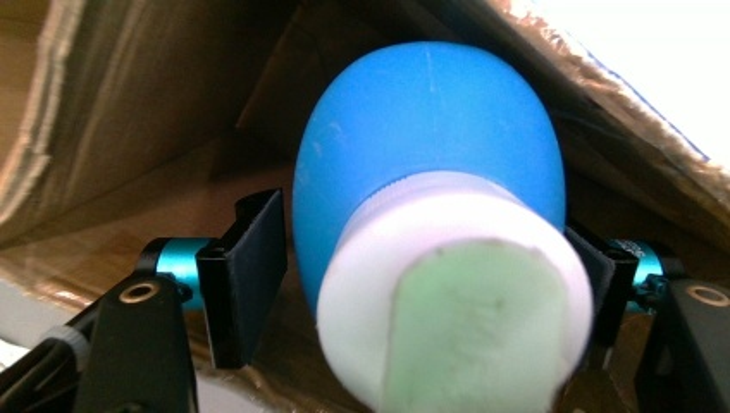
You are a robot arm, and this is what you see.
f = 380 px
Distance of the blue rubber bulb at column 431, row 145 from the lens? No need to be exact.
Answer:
60 mm
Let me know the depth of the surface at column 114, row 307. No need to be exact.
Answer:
60 mm
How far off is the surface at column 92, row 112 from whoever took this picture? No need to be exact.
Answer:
81 mm
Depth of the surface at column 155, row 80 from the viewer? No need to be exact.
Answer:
100 mm
